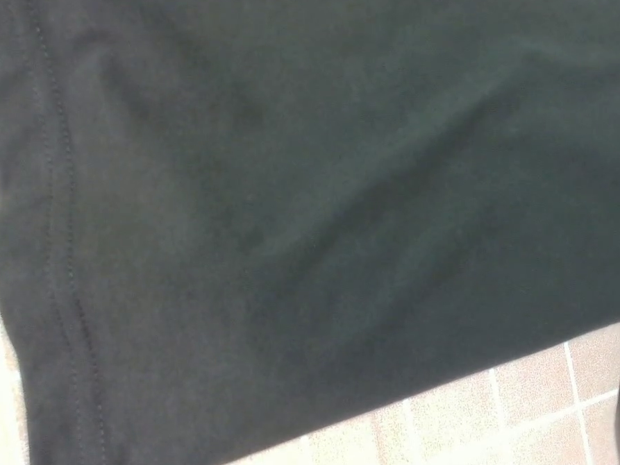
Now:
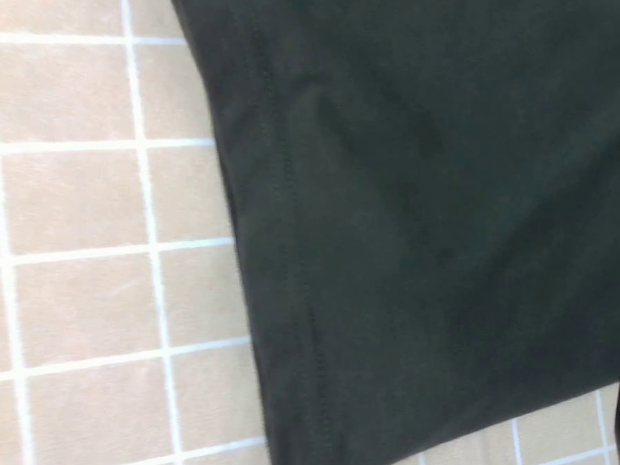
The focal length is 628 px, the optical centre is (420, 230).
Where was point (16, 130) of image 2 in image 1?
out of view
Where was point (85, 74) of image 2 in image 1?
out of view
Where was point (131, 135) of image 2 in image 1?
out of view
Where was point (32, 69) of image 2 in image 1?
out of view
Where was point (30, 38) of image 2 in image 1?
out of view
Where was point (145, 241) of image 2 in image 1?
out of view
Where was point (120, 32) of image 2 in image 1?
out of view
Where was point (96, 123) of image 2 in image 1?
out of view
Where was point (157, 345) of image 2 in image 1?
out of view
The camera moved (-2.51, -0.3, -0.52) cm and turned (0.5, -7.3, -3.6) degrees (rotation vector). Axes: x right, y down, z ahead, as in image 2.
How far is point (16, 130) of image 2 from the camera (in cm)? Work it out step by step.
In image 1: out of view, so can't triangulate
Depth ≈ 23.4 cm
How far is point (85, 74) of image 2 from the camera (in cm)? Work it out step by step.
In image 1: out of view, so can't triangulate
Depth ≈ 24.5 cm
